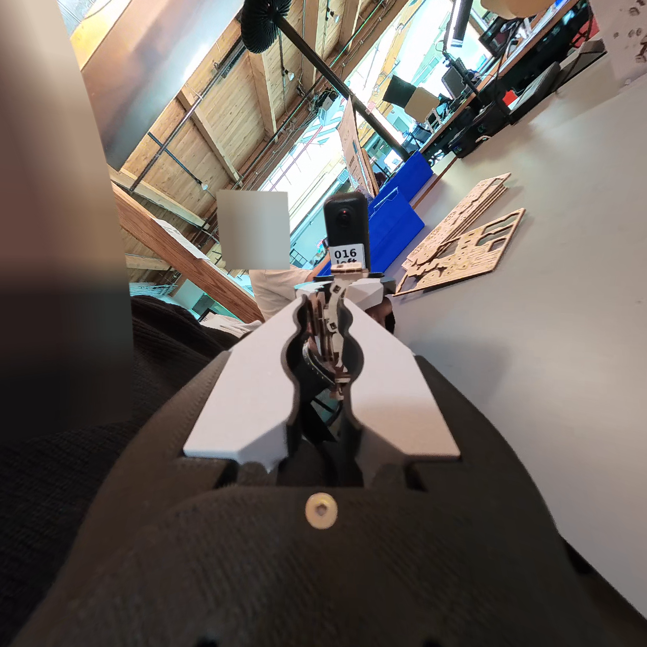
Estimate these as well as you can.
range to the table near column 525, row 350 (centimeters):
18
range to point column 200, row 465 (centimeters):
6
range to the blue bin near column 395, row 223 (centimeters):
59
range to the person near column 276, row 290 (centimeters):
118
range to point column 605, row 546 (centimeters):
10
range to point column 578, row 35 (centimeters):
169
